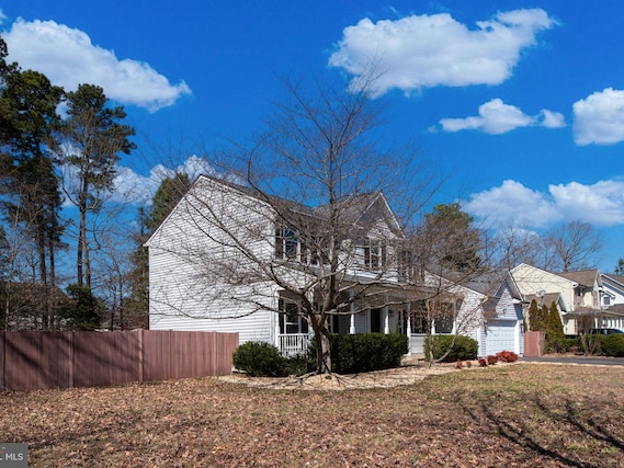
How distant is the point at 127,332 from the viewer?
1616cm

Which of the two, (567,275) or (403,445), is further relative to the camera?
(567,275)

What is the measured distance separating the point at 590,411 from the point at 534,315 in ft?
87.4

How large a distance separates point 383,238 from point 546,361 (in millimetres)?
16967

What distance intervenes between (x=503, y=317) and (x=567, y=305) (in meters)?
18.7

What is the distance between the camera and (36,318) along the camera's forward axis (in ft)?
68.3

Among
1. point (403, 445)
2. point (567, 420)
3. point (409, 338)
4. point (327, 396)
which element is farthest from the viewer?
point (409, 338)

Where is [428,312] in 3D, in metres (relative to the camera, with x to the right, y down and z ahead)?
(4.44, 3.02, 21.73)

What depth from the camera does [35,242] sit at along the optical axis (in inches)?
982

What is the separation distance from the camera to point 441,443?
786 centimetres

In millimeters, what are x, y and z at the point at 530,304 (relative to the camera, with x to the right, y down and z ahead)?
(13691, 4406, 35763)

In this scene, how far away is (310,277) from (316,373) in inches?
114

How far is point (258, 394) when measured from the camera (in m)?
13.4

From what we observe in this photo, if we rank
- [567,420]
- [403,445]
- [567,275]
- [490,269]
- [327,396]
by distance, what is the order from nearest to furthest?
[403,445] → [567,420] → [327,396] → [490,269] → [567,275]

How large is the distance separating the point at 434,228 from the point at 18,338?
35.2ft

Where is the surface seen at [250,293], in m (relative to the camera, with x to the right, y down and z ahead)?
(-1.66, 1.60, 15.27)

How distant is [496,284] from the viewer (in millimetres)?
23268

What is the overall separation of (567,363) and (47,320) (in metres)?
22.0

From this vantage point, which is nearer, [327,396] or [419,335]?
[327,396]

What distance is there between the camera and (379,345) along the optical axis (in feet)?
63.9

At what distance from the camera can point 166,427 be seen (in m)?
8.87

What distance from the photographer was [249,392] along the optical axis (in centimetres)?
1366

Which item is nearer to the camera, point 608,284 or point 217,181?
point 217,181
